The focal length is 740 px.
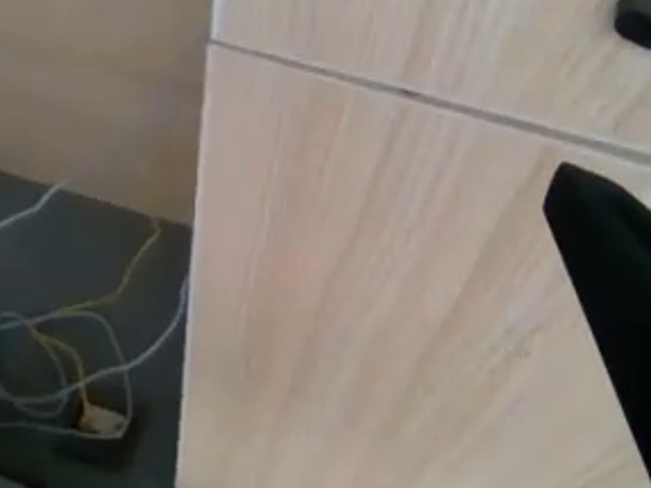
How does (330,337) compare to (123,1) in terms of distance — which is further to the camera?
(123,1)

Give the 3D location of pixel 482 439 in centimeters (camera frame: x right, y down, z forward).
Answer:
(11.2, 14.3, 58.0)

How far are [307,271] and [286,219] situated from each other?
50mm

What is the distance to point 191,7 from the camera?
985mm

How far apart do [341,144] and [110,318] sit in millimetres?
962

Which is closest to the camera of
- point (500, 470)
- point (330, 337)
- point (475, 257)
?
point (475, 257)

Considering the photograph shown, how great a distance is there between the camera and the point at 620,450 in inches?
21.48

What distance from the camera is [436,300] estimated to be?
442mm

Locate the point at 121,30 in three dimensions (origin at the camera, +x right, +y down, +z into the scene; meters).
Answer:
(-0.292, -0.307, 1.041)

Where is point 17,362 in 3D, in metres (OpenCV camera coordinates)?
(-0.497, 0.192, 1.163)

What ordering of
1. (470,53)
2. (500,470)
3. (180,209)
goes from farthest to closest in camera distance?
1. (180,209)
2. (500,470)
3. (470,53)

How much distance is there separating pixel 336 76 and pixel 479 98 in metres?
0.06

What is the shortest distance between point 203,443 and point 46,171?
769 millimetres

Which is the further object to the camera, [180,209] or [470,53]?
[180,209]

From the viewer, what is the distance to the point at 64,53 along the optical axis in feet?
3.60

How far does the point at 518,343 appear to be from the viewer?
0.46 meters

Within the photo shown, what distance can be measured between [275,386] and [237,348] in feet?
0.19

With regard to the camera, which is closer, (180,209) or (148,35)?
(148,35)

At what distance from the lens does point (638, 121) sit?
31.0cm

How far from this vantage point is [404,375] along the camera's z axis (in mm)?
527

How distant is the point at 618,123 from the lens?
0.31 m

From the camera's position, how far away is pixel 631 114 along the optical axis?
30.9 centimetres

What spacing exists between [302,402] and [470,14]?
1.284ft
